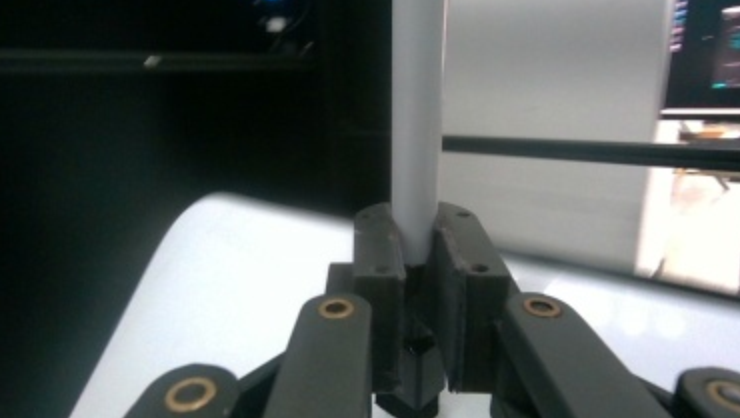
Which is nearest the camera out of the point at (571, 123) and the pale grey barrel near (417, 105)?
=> The pale grey barrel near (417, 105).
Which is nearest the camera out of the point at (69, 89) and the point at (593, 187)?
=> The point at (69, 89).
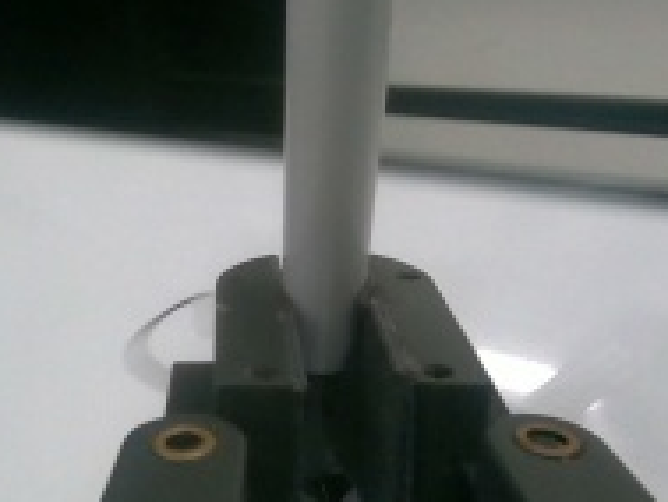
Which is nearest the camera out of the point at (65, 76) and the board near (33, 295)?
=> The board near (33, 295).
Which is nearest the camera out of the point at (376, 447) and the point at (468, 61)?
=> The point at (376, 447).
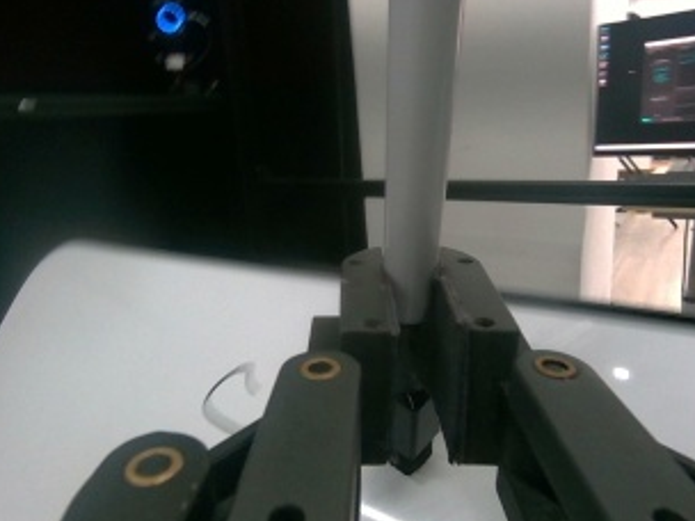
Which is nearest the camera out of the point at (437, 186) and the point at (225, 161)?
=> The point at (437, 186).
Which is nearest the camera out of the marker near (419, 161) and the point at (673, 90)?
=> The marker near (419, 161).
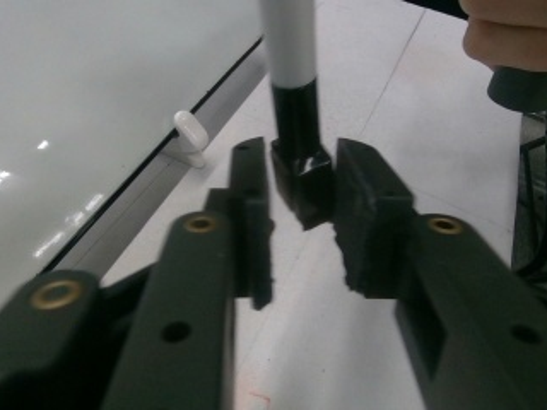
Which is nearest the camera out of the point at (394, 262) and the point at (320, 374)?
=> The point at (394, 262).
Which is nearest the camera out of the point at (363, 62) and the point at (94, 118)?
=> The point at (94, 118).
